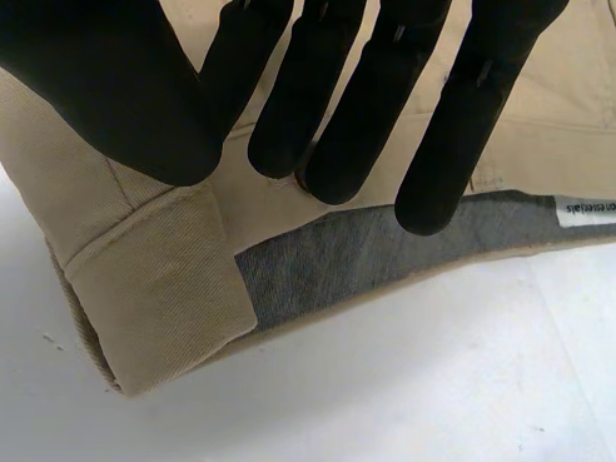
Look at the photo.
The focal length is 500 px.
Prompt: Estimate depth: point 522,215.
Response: 24.2 centimeters

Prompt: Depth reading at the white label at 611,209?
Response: 27.2 centimeters

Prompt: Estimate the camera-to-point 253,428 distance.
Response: 16.6 centimeters

